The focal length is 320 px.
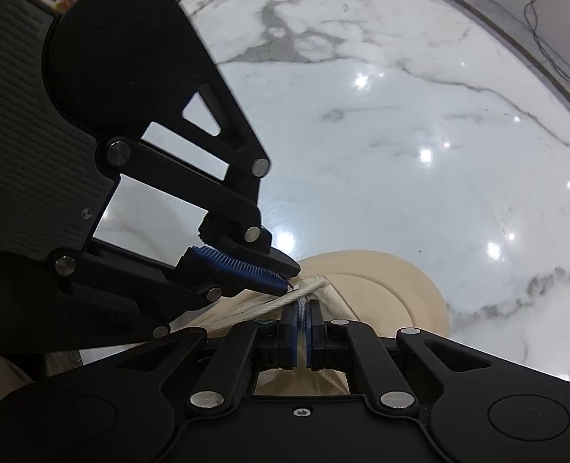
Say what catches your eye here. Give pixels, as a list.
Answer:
- white lace (271, 306)

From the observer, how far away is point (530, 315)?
0.648 feet

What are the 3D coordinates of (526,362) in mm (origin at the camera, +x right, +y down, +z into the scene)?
(186, 103, 185)

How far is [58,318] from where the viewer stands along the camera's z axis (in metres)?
0.09

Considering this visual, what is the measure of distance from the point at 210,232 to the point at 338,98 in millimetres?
225

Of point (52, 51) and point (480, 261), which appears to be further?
point (480, 261)

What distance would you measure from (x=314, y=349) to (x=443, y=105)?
0.915 feet

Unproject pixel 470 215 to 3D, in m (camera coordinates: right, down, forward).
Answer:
(0.150, -0.013, 0.233)

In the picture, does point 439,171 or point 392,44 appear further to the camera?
point 392,44

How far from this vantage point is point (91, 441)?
0.122 ft

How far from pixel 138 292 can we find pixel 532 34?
159.0cm

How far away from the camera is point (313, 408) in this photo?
5.4cm

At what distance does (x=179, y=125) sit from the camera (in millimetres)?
87

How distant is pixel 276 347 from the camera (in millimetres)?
101

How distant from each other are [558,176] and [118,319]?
36.7 centimetres

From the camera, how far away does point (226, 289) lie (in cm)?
13.2

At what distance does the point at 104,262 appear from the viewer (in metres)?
0.09

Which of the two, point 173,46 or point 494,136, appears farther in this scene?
point 494,136
